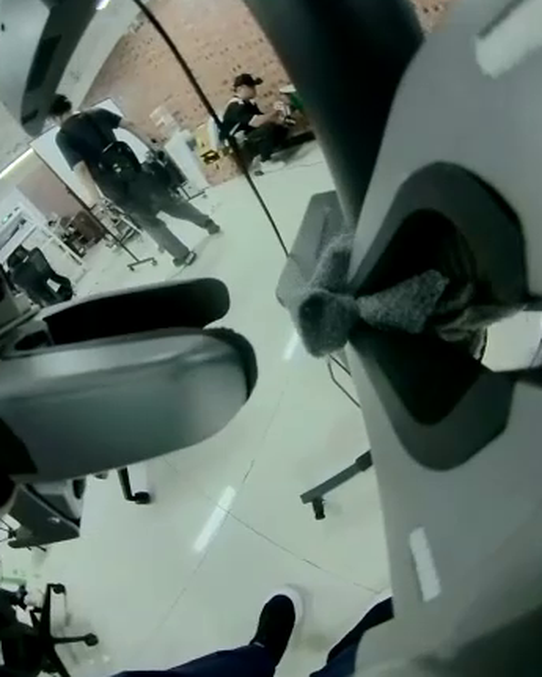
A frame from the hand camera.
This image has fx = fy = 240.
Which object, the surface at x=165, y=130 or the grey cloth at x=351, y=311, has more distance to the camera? The surface at x=165, y=130.
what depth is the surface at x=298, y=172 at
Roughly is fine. 2.0 metres.
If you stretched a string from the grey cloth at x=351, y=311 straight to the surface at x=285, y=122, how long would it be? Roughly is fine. 3.0 metres.
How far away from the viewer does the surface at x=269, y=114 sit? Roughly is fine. 2.0 metres.
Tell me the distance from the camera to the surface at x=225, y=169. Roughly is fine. 2.6 metres.
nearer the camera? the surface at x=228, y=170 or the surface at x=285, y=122 The surface at x=285, y=122.
